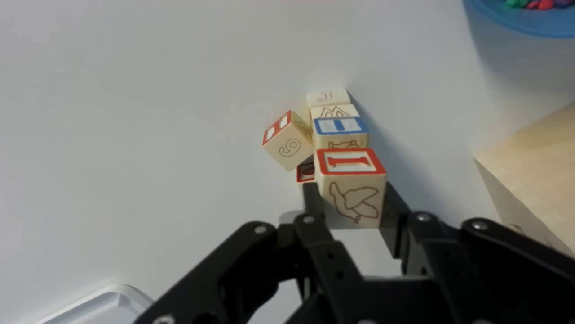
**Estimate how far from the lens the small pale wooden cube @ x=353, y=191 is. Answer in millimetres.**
Approx. 154 mm.

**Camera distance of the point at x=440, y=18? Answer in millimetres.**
Approx. 229 mm.

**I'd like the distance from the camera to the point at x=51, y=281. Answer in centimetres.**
Approx. 35.6 cm.

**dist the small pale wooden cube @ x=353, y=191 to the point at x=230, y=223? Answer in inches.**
Approx. 7.5 in.

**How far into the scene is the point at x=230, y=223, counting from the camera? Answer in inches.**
Approx. 12.5 in.

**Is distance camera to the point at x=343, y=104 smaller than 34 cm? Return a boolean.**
True

